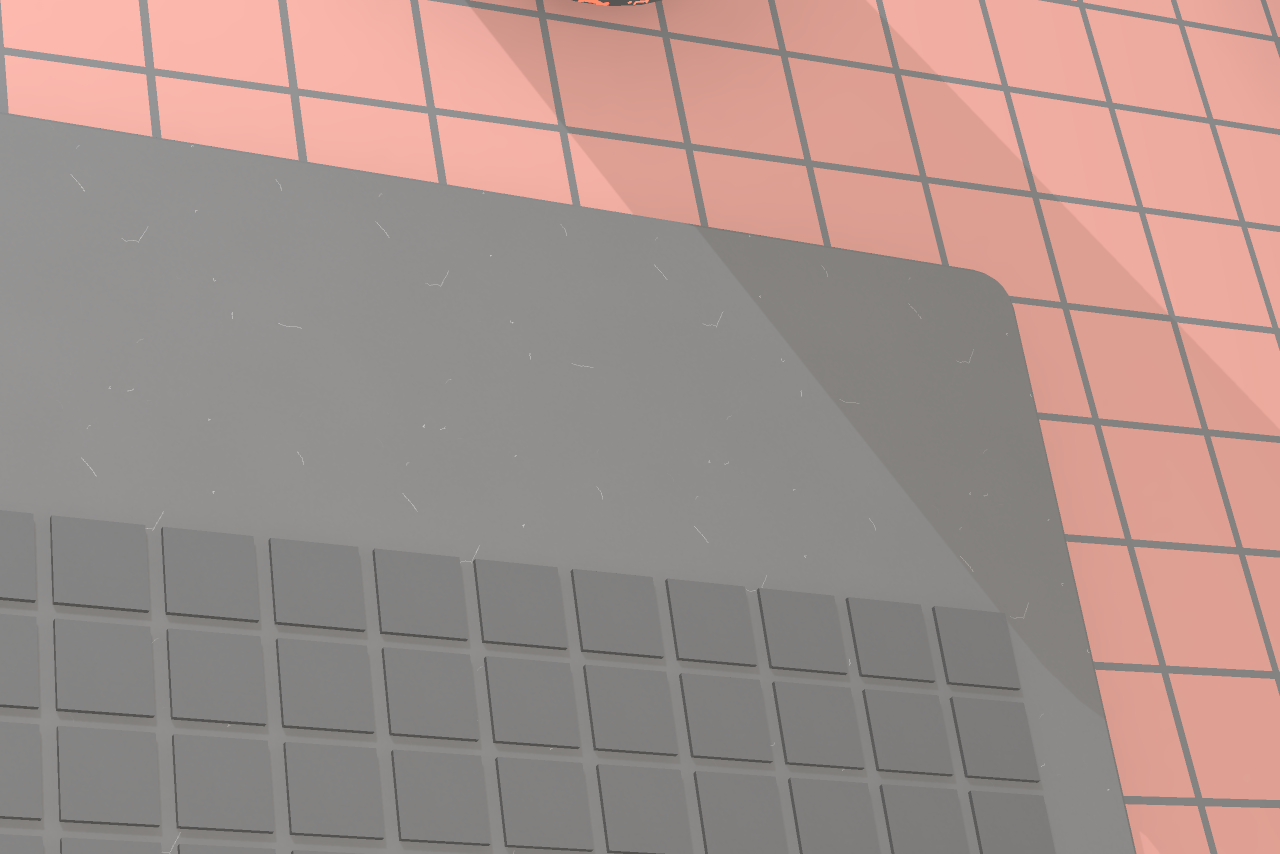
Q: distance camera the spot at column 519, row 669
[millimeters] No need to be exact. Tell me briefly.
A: Close to 506 mm.
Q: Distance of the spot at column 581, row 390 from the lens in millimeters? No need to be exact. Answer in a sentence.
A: I'd estimate 545 mm.
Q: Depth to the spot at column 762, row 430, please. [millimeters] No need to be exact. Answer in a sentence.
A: I'd estimate 559 mm.
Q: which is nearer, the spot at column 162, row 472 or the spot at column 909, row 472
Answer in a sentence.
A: It looks like the spot at column 162, row 472 is nearer.
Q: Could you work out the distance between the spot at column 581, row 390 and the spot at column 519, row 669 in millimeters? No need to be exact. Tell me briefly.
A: Best guess: 63 mm.
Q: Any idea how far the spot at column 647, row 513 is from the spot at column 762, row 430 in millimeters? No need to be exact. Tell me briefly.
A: Just about 35 mm.
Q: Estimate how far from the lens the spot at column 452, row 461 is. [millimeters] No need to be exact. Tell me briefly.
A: About 523 mm.
